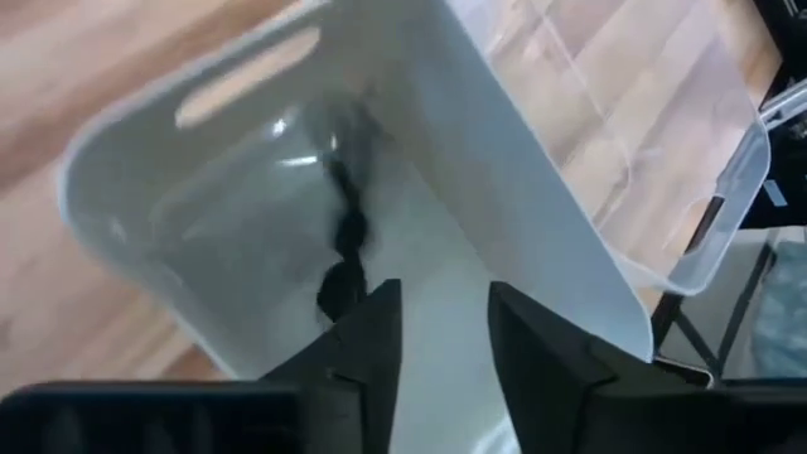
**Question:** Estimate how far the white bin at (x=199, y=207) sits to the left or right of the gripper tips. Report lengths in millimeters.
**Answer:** Approximately 100 mm left.

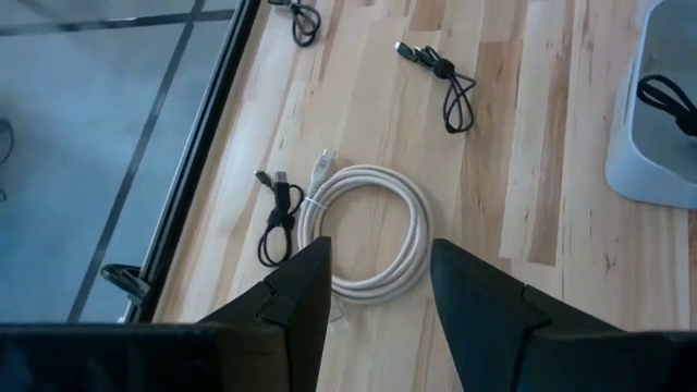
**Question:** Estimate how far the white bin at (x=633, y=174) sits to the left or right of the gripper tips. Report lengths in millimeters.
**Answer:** Approximately 197 mm right.

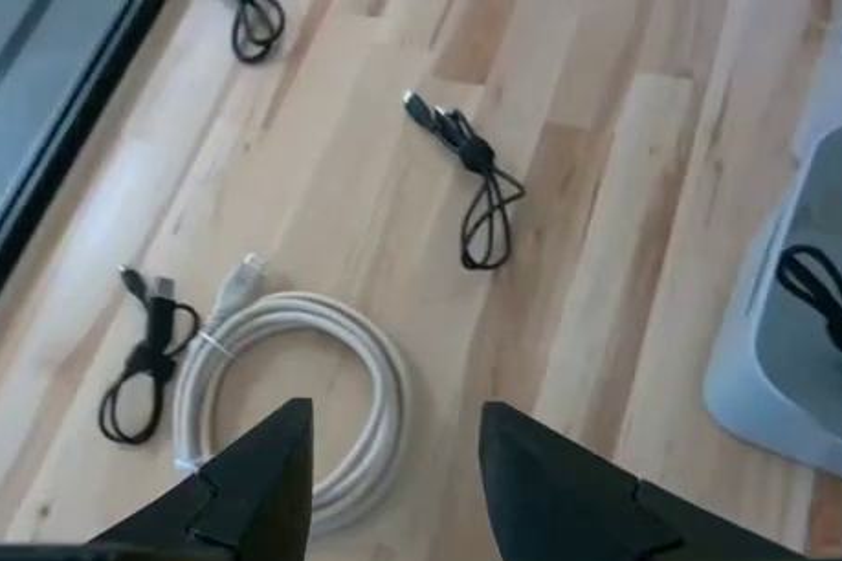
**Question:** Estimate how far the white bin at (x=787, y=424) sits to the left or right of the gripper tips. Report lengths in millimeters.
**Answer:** Approximately 175 mm right.

